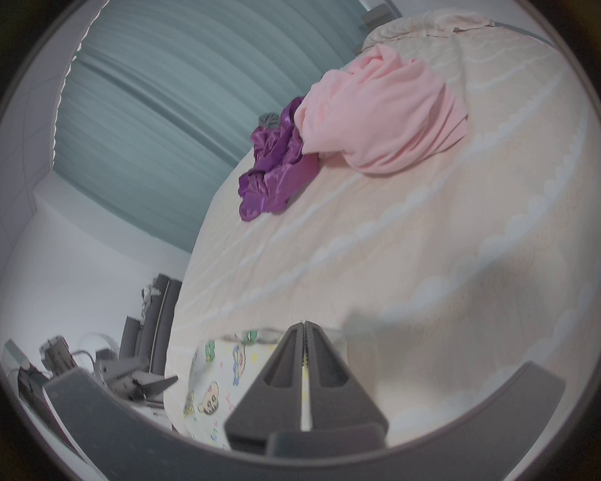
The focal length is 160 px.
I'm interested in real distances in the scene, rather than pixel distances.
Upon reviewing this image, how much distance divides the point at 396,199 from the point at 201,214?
2053 mm

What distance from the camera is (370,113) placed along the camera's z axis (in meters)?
0.109

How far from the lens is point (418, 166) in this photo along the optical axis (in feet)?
0.414

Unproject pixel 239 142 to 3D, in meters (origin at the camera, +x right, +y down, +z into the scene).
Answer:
(-0.519, -0.843, 1.220)

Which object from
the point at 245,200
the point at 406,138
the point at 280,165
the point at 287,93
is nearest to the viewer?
the point at 406,138

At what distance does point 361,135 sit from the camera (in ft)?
0.402

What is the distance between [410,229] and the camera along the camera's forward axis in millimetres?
113

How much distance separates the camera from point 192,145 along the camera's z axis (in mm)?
1144

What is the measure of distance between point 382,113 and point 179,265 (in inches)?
99.67

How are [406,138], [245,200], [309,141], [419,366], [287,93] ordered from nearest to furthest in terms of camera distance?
1. [419,366]
2. [406,138]
3. [309,141]
4. [245,200]
5. [287,93]

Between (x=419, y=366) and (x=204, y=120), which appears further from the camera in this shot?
(x=204, y=120)

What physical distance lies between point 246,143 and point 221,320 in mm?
1422

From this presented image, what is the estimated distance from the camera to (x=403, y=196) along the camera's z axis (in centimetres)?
12.8

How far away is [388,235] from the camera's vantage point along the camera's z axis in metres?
0.125

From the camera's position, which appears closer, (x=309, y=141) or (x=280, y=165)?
(x=309, y=141)

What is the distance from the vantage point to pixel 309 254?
181 mm

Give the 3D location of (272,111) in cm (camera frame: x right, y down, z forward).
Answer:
(-22.0, -103.0, 106.7)

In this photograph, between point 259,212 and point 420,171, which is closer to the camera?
point 420,171

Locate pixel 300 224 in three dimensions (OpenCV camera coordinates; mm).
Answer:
(1, -23, 220)

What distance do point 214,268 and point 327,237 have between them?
0.353 meters

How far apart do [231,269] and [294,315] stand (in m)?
0.213

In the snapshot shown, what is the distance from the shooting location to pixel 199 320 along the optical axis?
338mm

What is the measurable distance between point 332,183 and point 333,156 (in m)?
0.064
